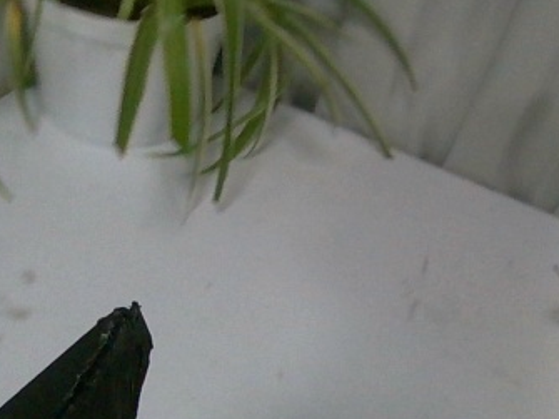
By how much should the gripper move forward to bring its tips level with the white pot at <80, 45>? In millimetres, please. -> ~387 millimetres
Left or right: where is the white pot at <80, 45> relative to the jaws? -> left
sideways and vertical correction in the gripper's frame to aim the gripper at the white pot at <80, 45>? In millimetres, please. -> left 196 millimetres, then down 105 millimetres
